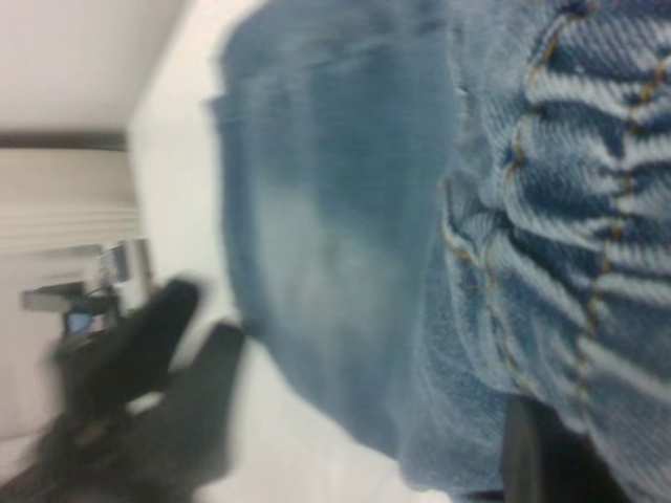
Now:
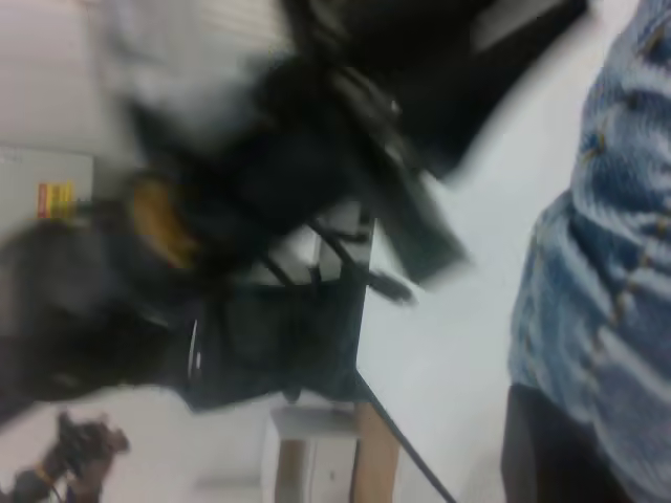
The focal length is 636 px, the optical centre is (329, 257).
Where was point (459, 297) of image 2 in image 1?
[239, 448]
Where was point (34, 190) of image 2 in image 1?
out of view
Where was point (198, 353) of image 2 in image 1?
out of view
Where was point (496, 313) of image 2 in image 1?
[262, 457]
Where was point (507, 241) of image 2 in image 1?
[251, 388]
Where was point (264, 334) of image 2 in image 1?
out of view
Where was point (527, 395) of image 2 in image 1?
on the gripper
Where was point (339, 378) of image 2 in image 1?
out of view
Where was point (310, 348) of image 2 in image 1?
out of view
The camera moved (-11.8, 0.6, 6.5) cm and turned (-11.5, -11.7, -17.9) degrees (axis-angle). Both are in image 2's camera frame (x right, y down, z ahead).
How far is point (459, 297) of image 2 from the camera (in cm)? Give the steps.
In image 1: (239, 448)
Lens distortion: small
Corrected for the turn = (239, 448) rotated by (11.5, 11.7, 17.9) degrees = (336, 300)
Shift in x = 336 - 459 = -123 px
Pixels from centre = 336 - 329 = 7 px
Depth = (focal length * move right - pixels from centre * move ahead) / shift = (636 * (-11.8) - 7 * 6.5) / (-123) = (-7504.8 - 45.5) / (-123) = -7550.3 / (-123) = 61.4 cm
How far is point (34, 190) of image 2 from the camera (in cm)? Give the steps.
In image 1: out of view, so can't triangulate
Estimated depth: about 306.9 cm
